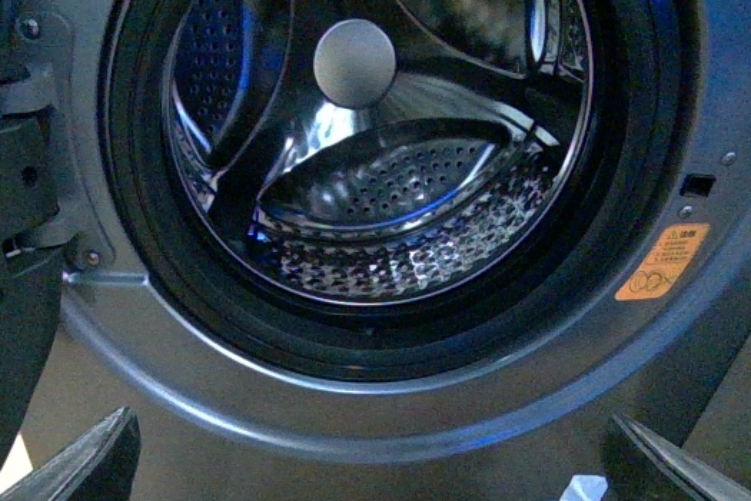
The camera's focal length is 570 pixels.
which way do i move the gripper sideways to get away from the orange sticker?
left
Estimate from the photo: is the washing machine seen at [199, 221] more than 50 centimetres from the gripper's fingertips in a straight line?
no
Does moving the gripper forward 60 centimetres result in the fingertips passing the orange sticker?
yes
